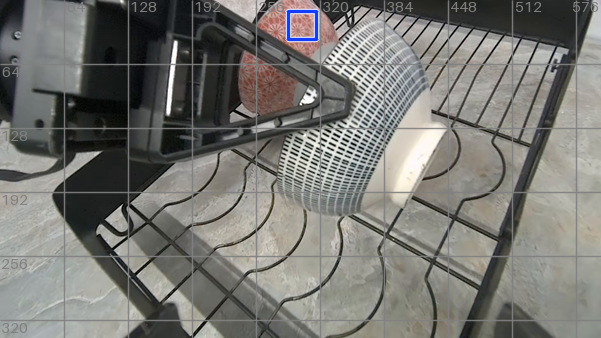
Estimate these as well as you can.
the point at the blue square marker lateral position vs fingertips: left: 3.6 centimetres
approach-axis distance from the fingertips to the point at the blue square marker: 22.9 centimetres
